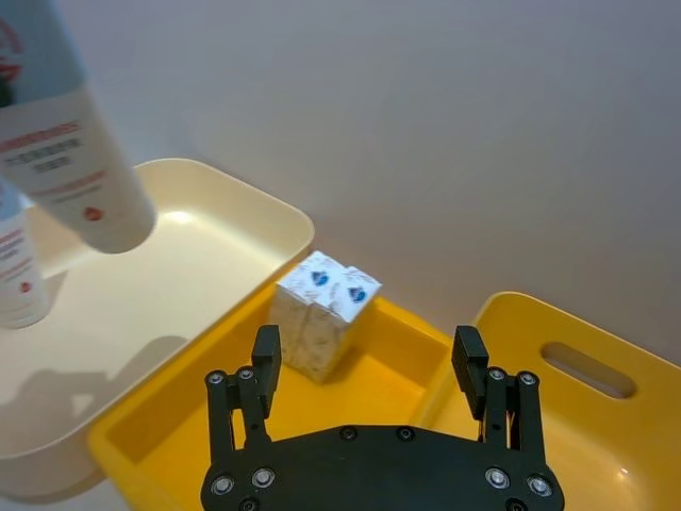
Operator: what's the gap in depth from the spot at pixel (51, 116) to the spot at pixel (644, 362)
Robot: 16cm
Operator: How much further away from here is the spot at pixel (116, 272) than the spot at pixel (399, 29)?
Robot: 15cm
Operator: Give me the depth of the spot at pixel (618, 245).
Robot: 31cm
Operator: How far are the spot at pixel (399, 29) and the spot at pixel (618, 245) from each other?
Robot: 24cm
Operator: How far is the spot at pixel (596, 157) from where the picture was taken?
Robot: 29cm
